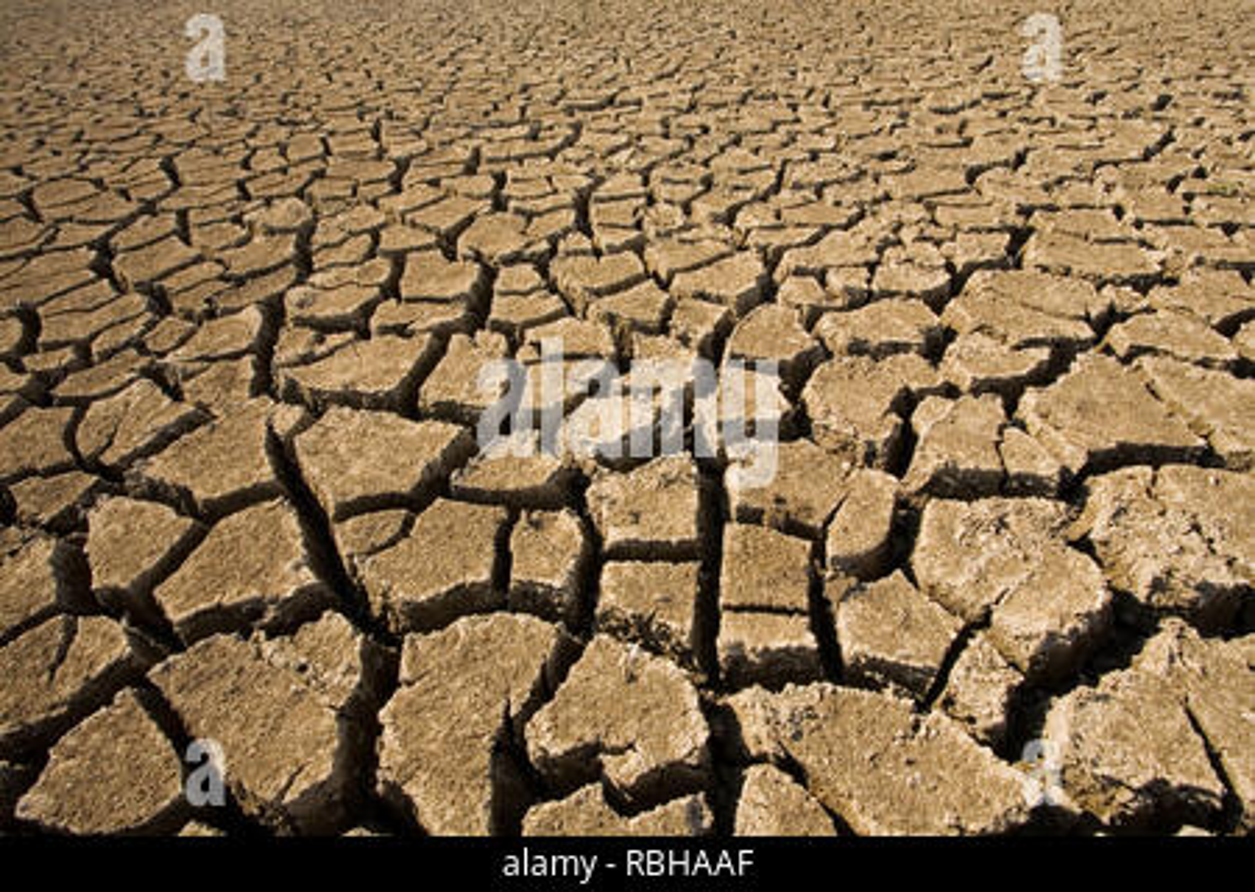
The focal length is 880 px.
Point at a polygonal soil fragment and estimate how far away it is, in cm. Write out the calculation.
Position in the image: (888, 762)
Opposite edges: (746, 703), (1027, 815)
Span in pixels = sqrt((1027 - 746)^2 + (815 - 703)^2) = 302 px
Physical span ≈ 25.0 cm
Depth = focal length * physical span / span in pixels = 880 * 25.0 / 302 = 72.8 cm
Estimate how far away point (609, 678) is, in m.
0.810
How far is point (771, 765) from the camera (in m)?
0.747
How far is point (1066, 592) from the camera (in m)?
0.837
